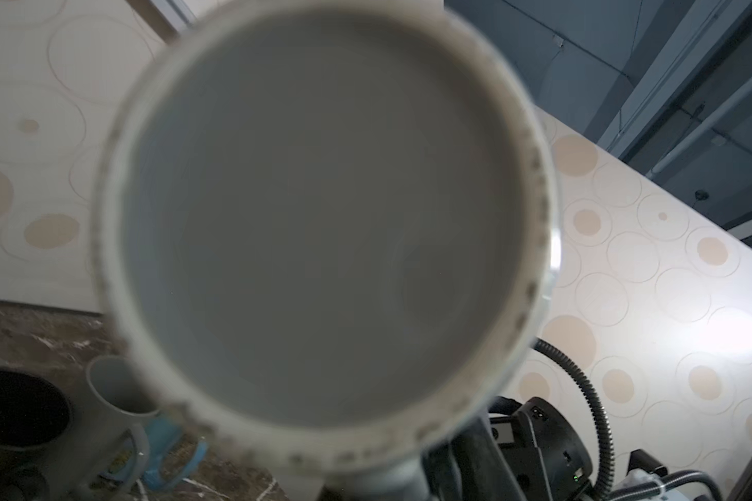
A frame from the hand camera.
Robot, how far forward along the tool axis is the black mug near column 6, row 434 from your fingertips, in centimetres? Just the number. 14.2
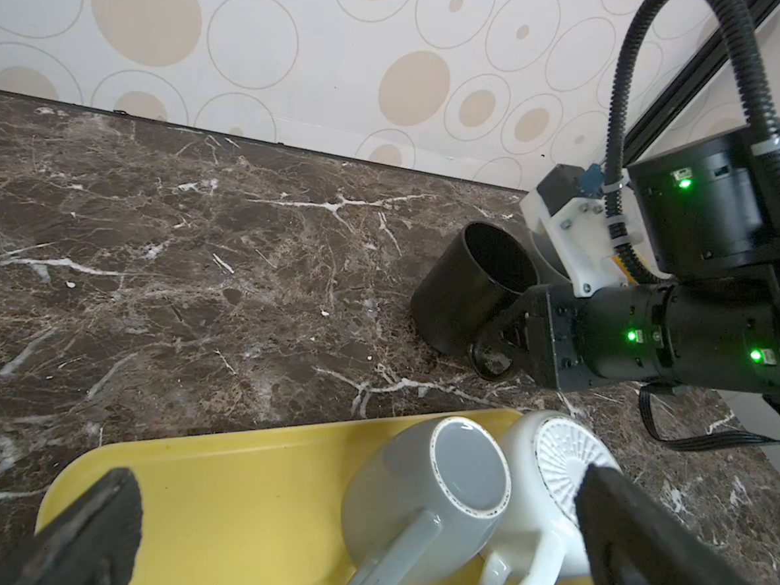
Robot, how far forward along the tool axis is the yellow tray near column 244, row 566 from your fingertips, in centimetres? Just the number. 9.6
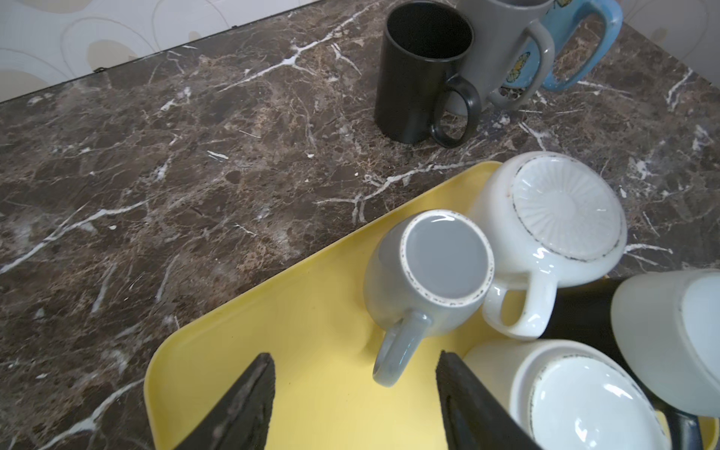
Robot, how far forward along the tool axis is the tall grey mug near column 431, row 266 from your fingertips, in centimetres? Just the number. 5.2
